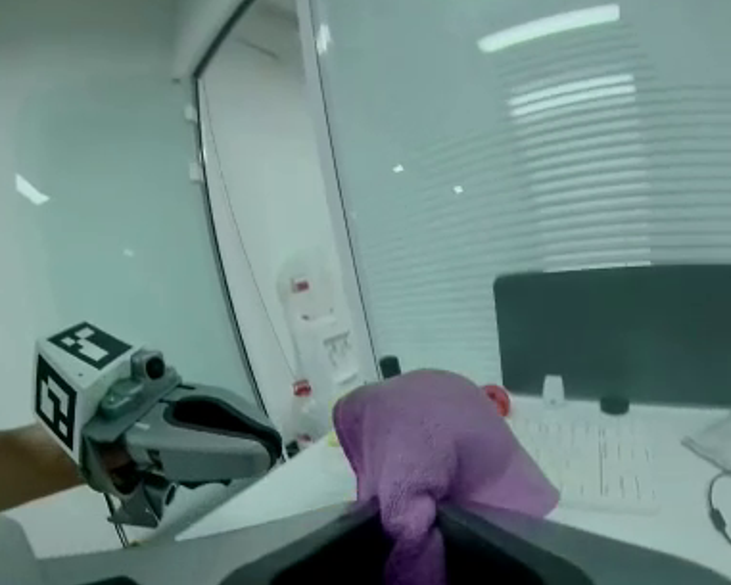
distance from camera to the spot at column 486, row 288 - 22.2in.
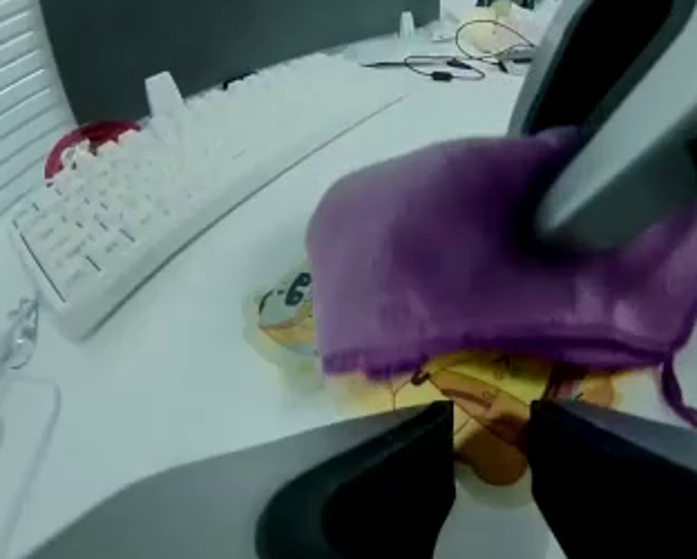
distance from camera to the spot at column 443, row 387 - 4.7in.
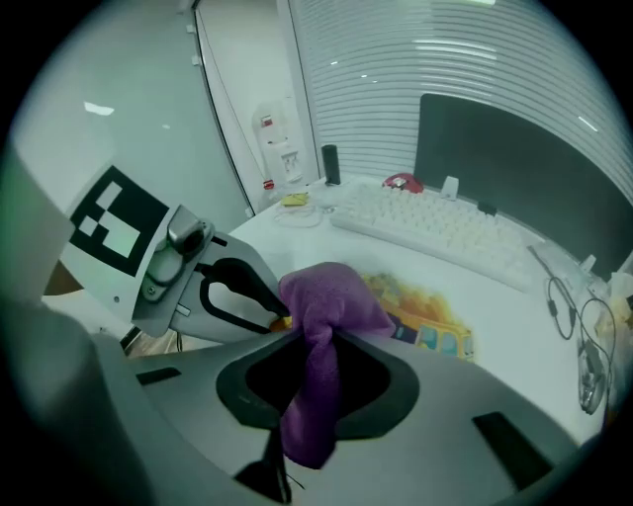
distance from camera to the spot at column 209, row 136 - 31.4in.
